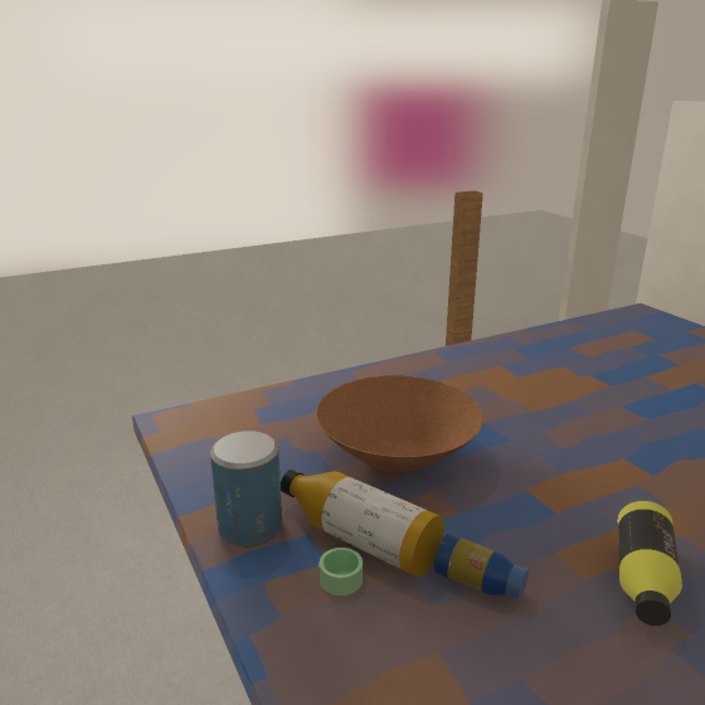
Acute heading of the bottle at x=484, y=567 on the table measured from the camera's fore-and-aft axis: 58°
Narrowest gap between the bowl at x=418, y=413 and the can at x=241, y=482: 8.5 cm
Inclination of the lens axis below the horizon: 24°
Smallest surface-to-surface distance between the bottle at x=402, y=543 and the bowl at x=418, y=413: 3.5 cm
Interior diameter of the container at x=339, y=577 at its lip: 3.7 cm
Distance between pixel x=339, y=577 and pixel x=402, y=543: 7.1 cm
